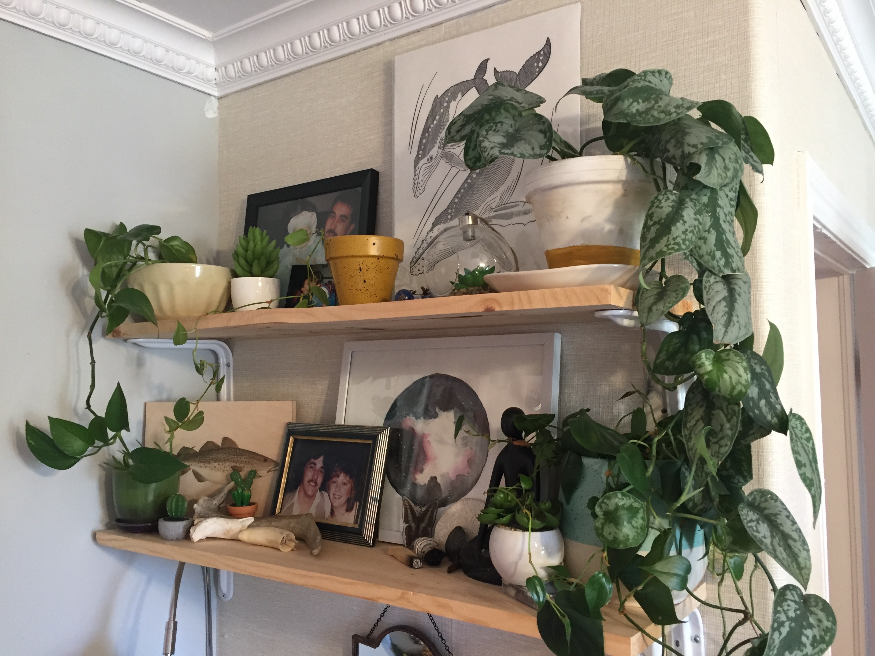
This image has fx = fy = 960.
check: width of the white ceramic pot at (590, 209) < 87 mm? no
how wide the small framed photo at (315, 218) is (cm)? Close to 21.7 cm.
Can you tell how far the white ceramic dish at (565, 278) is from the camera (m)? Around 1.206 m.
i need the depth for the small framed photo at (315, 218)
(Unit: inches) 66.7 in or so.
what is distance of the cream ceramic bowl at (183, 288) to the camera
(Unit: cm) 160.8 cm.
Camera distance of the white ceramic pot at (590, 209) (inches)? Depth: 48.3 in.
